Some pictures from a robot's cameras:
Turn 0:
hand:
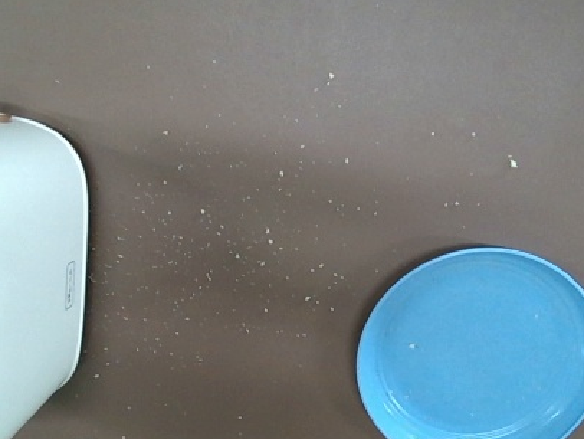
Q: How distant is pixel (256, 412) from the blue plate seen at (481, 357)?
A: 20 centimetres
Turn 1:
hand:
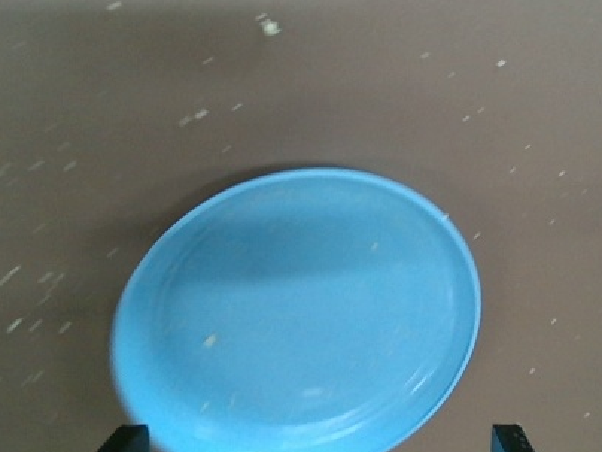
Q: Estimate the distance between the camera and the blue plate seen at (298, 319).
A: 33 centimetres
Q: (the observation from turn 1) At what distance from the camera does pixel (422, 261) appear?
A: 32 centimetres
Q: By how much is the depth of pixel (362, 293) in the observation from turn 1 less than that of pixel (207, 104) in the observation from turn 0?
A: 10 centimetres
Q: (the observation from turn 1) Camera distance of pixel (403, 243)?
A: 32 centimetres
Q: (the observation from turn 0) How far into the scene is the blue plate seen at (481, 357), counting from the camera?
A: 46 centimetres
